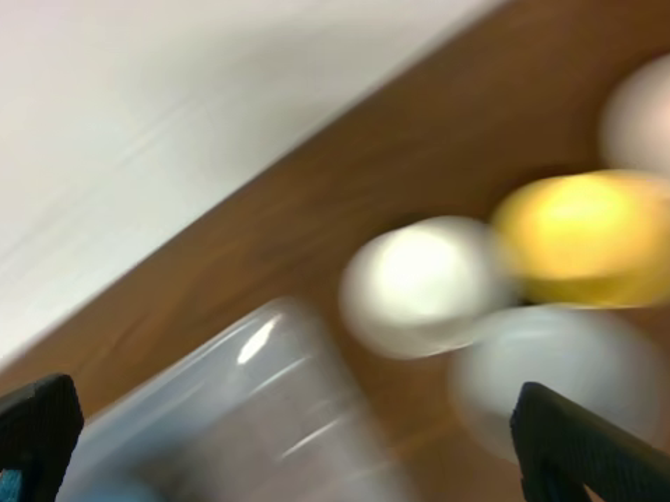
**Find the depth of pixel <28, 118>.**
318 mm

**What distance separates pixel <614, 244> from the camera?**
421 mm

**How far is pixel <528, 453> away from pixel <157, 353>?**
487 mm

